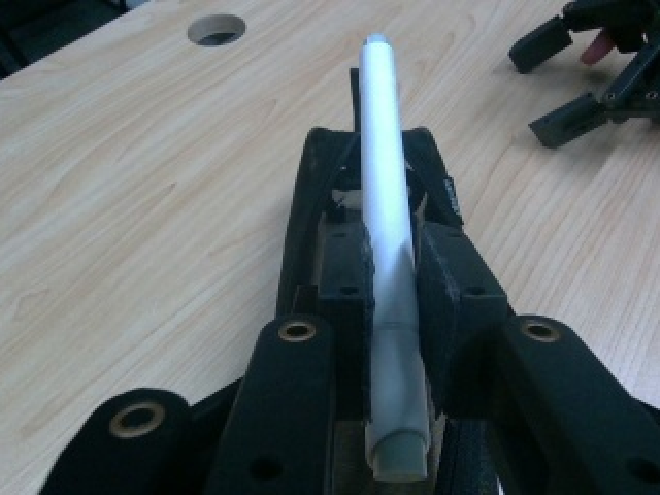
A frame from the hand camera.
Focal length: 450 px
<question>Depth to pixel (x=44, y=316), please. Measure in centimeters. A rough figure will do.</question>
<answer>Somewhere near 24cm.</answer>
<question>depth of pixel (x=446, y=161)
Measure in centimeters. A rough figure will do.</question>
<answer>Approximately 29cm.</answer>
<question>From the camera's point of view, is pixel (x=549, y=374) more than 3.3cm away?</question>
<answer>Yes.</answer>
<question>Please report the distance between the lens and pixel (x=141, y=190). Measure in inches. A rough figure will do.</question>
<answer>I'd say 11in.</answer>
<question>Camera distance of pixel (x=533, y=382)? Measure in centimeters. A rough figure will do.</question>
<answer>Pixel (x=533, y=382) sits about 6cm away.</answer>
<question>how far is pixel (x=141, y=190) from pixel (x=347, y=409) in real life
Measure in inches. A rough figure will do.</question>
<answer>Estimated: 10in.</answer>
